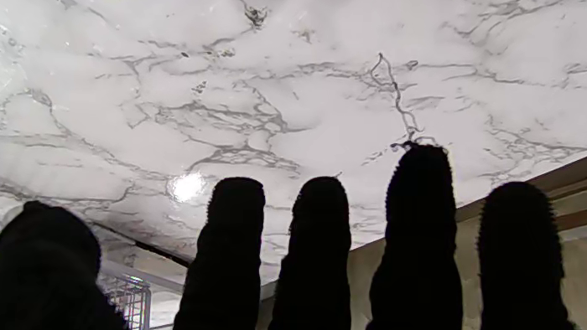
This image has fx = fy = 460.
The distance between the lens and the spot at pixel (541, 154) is 33.5 cm.
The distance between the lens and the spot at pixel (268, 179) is 33.5 cm.
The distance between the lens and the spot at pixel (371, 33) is 21.3 cm.
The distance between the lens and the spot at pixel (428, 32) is 21.5 cm.
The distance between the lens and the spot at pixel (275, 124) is 27.1 cm.
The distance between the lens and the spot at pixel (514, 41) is 22.4 cm.
